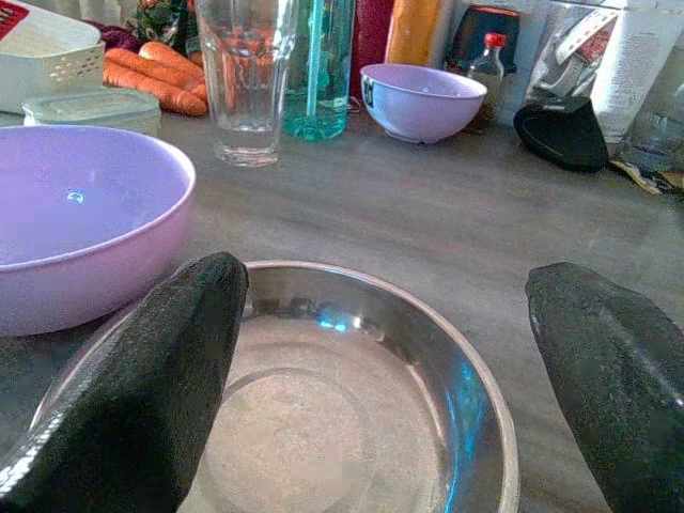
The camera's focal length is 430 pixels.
Input: checking depth order, the spot at (175, 128) or the steel plate at (353, 417) nearer the camera?
Output: steel plate at (353, 417)
Input: The spot at (343, 51) — depth in centimeters? A rough figure will do.
Output: 41
Input: Can you tell if the spot at (374, 96) is more than 80 cm away from the camera? Yes or no?
Output: No
Input: Please tell me whether the spot at (421, 129) or the spot at (475, 263) is farther from the camera.
Output: spot at (421, 129)
Input: Say whether the spot at (552, 199) is located less than 16 cm from the camera that shot this. Yes or no?
Output: No
